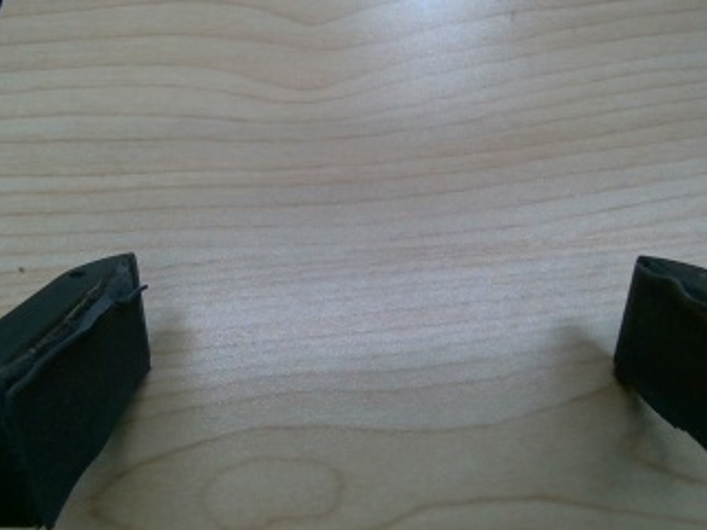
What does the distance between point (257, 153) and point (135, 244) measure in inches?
1.54

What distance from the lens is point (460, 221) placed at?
0.119 metres

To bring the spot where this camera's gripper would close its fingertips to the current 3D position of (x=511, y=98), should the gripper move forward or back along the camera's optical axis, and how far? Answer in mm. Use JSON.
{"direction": "forward", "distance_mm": 24}

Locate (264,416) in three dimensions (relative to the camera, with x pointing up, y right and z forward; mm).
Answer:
(-31, -18, 96)

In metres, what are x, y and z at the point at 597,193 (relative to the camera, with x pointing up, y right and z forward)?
(0.018, 0.062, 0.124)

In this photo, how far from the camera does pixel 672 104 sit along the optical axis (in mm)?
137

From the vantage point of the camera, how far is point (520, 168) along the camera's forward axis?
12.7 centimetres

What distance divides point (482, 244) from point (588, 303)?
0.027m

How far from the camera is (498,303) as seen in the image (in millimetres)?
110

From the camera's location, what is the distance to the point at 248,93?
0.137 metres

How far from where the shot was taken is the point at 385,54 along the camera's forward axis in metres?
0.145

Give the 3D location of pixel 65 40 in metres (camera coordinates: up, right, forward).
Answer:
(0.070, -0.091, 0.145)

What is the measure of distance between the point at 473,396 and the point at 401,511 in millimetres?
27

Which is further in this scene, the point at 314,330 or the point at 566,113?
the point at 566,113

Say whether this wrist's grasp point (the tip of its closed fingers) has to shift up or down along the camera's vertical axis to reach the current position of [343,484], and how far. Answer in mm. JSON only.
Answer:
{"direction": "down", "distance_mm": 34}

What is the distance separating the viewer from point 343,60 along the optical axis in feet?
0.470

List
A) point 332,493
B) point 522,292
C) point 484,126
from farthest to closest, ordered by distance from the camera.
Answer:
point 484,126 > point 522,292 > point 332,493

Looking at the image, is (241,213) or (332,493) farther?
(241,213)

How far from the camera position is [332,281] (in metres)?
0.111

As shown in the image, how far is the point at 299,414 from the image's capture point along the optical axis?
9.7 cm

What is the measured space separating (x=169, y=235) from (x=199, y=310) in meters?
0.022

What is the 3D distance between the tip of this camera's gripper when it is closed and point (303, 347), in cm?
2.1

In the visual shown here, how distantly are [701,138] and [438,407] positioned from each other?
10.5 centimetres

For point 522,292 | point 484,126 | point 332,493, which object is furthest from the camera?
point 484,126

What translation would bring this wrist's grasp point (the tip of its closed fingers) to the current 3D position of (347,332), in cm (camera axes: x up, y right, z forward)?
(-0.7, -0.6, -0.9)

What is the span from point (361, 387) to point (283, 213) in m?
0.047
